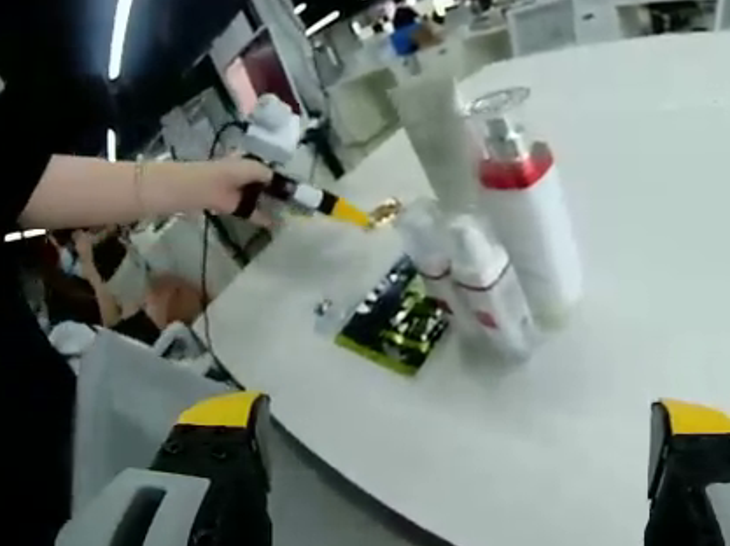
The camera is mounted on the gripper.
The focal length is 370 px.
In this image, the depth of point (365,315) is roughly 37.3 centimetres.
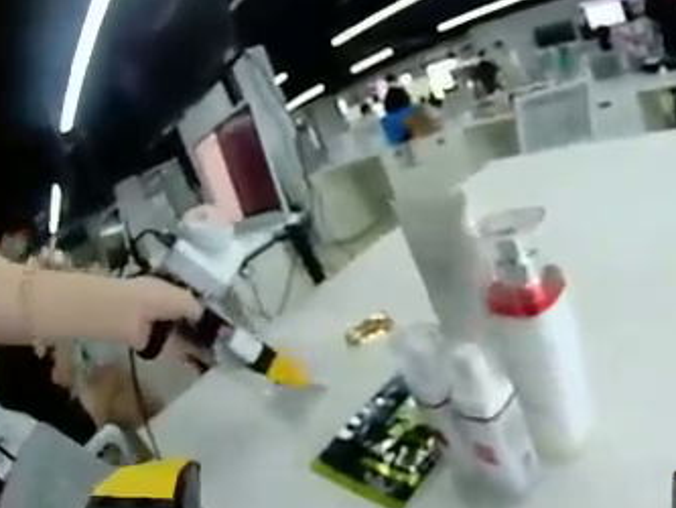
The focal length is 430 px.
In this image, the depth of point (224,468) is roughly 40.2 centimetres.
